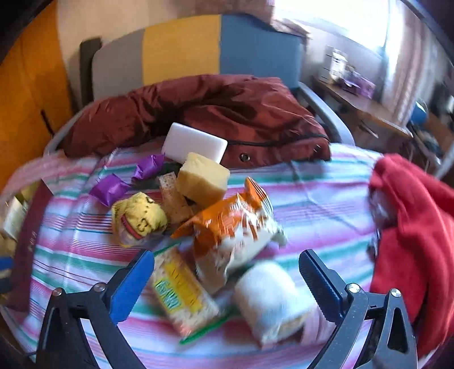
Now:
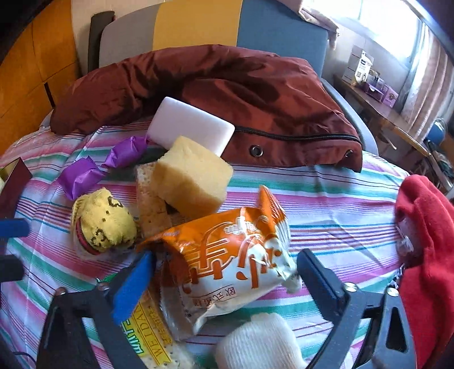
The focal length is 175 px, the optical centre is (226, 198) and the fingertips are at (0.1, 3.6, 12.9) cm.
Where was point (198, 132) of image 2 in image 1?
[201, 147]
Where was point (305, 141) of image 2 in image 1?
[280, 144]
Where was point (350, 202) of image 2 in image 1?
[324, 185]
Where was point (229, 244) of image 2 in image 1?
[235, 216]
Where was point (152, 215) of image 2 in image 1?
[177, 208]
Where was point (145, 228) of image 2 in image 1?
[174, 217]
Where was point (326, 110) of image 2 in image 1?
[296, 117]
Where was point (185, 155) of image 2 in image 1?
[197, 164]
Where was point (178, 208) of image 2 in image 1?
[196, 201]
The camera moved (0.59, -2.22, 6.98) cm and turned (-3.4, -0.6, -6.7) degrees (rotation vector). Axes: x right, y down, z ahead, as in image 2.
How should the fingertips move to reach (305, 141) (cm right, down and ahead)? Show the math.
In image 1: (280, 144)
Lens distortion: too large to triangulate
Estimated depth ≈ 19.6 cm
Right of the camera ≈ 10.0 cm
Down from the camera ≈ -7.3 cm
From the fingertips = (right, down, depth) − fingertips = (10.0, -7.3, 19.6) − (0.1, 3.6, 12.9) = (9.9, -10.9, 6.7) cm
Would closing now pinch that exact spot? no
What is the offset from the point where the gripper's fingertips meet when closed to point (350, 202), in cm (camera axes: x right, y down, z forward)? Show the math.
In image 1: (324, 185)
Lens distortion: too large to triangulate
Estimated depth ≈ 18.5 cm
Right of the camera ≈ 16.1 cm
Down from the camera ≈ 0.5 cm
From the fingertips = (right, down, depth) − fingertips = (16.1, 0.5, 18.5) − (0.1, 3.6, 12.9) = (16.0, -3.1, 5.6) cm
Would closing now pinch that exact spot? no
